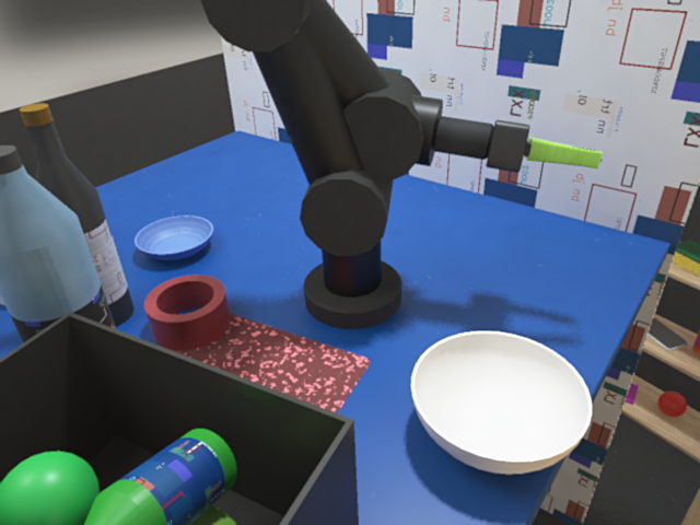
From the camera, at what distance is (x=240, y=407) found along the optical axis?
452 mm

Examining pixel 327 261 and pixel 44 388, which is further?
pixel 327 261

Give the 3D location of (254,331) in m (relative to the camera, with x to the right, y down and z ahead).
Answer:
(-0.130, 0.094, 0.746)

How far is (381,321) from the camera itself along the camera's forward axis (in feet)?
2.443

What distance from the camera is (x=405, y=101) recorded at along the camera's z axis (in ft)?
2.063

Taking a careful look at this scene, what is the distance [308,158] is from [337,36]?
0.448 feet

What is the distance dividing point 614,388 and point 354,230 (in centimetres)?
73.2

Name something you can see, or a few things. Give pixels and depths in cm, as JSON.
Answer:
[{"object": "bowl", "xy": [500, 401], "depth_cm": 62.2}]

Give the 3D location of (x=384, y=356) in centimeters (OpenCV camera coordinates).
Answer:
(4.4, 11.9, 69.8)

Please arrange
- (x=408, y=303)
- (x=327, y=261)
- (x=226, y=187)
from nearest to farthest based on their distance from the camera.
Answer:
(x=327, y=261)
(x=408, y=303)
(x=226, y=187)

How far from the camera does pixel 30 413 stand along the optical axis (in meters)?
0.497

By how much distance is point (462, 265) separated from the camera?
0.866 m

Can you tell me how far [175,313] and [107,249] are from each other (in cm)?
12.9

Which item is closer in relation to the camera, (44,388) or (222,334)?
(44,388)

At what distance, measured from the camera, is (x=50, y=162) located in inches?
25.47

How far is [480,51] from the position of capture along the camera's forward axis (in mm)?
945

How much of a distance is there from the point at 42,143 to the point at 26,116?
0.033 metres

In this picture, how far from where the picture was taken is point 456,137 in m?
0.652
